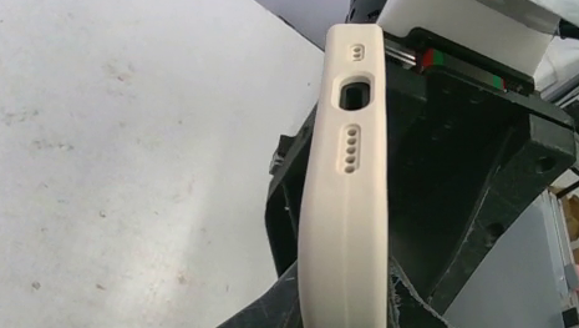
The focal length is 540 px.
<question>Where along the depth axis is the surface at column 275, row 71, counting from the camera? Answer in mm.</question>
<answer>~700 millimetres.</answer>
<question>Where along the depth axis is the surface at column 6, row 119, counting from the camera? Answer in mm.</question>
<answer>~459 millimetres.</answer>
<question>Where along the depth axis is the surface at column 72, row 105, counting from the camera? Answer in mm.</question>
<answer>~500 millimetres.</answer>
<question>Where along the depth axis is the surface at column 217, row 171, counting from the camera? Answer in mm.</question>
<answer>~553 millimetres.</answer>
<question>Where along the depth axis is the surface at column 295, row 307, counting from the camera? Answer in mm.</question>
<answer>~100 millimetres.</answer>
